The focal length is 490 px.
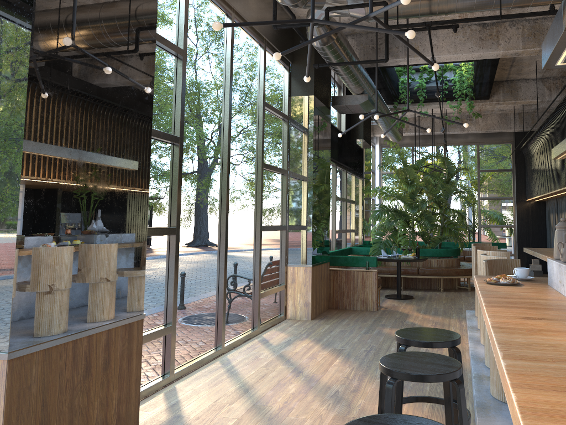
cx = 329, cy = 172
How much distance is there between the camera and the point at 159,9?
427 cm

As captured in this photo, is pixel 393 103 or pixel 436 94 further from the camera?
pixel 393 103

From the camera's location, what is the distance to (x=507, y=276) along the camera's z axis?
282 cm

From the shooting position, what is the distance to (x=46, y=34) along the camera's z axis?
2536 millimetres

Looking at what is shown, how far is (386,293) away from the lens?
385 inches

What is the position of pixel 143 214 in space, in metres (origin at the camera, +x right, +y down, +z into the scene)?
(-1.25, 0.28, 3.30)

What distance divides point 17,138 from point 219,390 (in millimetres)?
2658

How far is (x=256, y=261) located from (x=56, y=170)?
3.81 meters

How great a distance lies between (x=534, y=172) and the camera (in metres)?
12.5

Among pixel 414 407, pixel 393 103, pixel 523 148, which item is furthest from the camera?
pixel 523 148

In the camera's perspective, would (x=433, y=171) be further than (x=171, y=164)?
Yes

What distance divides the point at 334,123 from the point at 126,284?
7271mm

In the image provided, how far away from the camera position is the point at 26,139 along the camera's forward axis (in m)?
2.41

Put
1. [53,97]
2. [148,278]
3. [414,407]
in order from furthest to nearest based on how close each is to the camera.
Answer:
[148,278], [414,407], [53,97]

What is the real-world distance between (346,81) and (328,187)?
1777mm

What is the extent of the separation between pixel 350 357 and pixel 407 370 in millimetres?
2920

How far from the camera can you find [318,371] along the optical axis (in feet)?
15.1

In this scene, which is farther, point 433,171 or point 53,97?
point 433,171

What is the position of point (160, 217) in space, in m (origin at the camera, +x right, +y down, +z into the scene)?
(-1.46, 0.38, 4.23)

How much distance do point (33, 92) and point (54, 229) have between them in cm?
71

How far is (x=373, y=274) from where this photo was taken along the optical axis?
7.84 meters

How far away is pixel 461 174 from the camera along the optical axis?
14673mm

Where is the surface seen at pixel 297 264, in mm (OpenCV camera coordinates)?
(-473, 1321, 7129)
